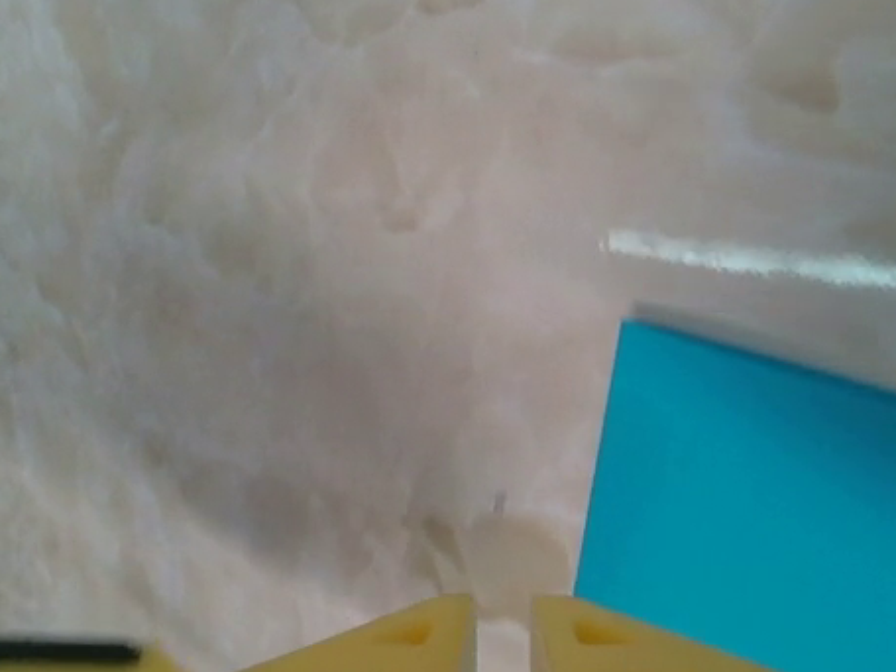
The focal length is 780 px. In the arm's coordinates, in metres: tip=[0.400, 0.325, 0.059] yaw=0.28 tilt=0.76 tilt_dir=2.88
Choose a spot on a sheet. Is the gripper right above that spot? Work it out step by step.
Sheet: at (855, 547)
Going straight down, the gripper lands at: (688, 525)
Gap right in the picture ≈ 0.027 m
Gap up in the picture ≈ 0.003 m
Picture right, in the arm's axes = (cos(yaw), sin(yaw)) = (cos(0.28), sin(0.28)) = (0.961, 0.276)
Picture up, in the arm's axes = (-sin(yaw), cos(yaw)) = (-0.276, 0.961)
Move = gap right * picture right + gap up * picture up = 0.027 * (0.961, 0.276) + 0.003 * (-0.276, 0.961) = (0.025, 0.010) m
Goal = tip + move = (0.400, 0.325) + (0.025, 0.010) = (0.425, 0.335) m
Distance to move = sqrt(0.025^2 + 0.010^2) = 0.027 m
Lined up (within 0.02 m)? 0.027 >= 0.02, so no
